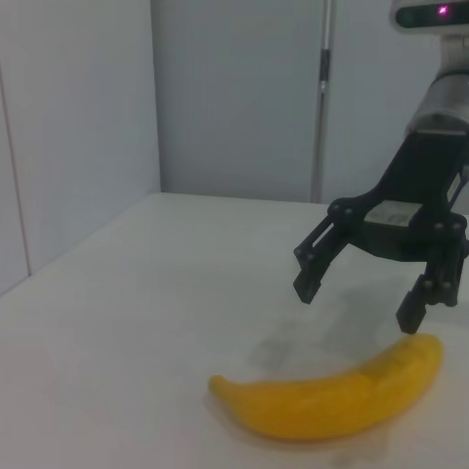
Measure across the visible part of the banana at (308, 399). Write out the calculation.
Actual size ≈ 15.3 cm
Endpoints: (232, 415), (436, 374)
Size in pixels = √((436 − 232)² + (415 − 374)²) = 208 px
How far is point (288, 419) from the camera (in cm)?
38.7
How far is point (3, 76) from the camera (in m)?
0.57
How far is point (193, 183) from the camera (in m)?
0.95
